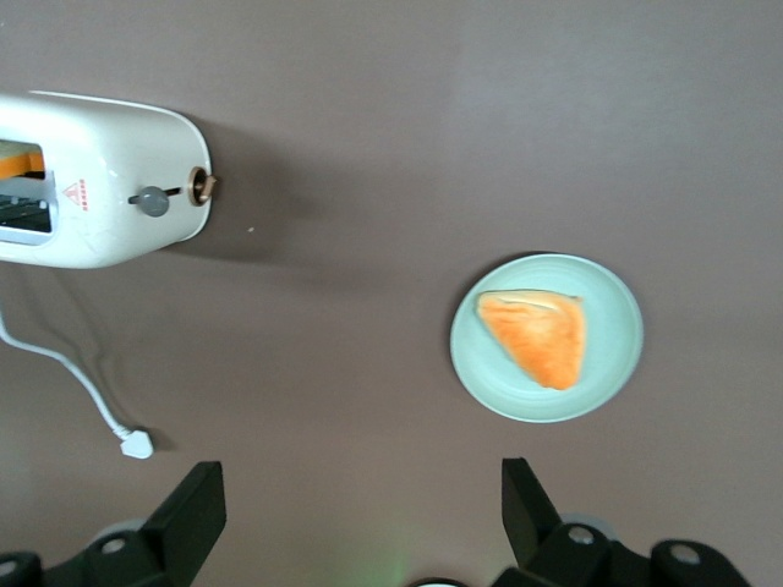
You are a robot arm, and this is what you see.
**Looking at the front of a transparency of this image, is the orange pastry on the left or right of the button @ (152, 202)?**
right

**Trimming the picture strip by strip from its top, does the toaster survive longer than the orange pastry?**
no

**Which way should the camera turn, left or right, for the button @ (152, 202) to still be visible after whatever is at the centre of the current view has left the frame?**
left

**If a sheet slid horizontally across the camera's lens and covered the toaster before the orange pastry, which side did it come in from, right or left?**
left

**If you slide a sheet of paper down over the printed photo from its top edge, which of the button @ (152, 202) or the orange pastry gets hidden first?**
the button

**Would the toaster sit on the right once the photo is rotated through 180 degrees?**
yes

